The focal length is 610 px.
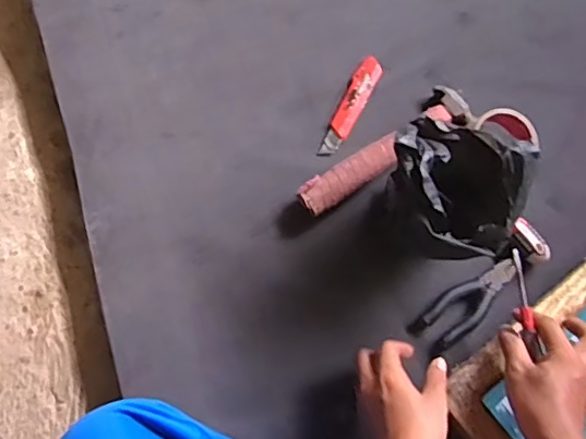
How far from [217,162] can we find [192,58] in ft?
0.535

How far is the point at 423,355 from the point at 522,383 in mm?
129

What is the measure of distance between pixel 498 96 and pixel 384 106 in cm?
14.9

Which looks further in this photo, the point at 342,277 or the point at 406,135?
the point at 342,277

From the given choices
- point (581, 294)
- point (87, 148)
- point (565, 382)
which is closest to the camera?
point (565, 382)

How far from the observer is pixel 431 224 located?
0.603 m

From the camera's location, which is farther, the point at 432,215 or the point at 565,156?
the point at 565,156

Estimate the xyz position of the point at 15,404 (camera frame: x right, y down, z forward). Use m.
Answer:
(-0.321, 0.211, 0.734)

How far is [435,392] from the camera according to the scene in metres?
0.628

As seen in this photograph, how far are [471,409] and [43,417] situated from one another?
47.9 cm

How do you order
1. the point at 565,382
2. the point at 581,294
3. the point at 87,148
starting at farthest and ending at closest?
the point at 87,148 → the point at 581,294 → the point at 565,382

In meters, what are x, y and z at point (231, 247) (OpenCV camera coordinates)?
(-0.075, 0.032, 0.760)

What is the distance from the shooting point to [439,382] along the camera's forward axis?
2.092ft

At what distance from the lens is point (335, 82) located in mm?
837

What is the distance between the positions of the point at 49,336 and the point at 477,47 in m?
0.675

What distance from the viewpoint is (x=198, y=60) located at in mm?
834

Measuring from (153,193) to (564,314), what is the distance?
50.3 centimetres

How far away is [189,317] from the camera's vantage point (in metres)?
0.725

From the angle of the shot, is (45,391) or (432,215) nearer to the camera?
(432,215)

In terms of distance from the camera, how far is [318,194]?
0.750 m

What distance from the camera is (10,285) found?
0.780 metres

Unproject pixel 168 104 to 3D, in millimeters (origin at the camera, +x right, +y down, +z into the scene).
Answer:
(-167, -158, 815)

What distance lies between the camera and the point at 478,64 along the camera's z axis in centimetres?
83.0
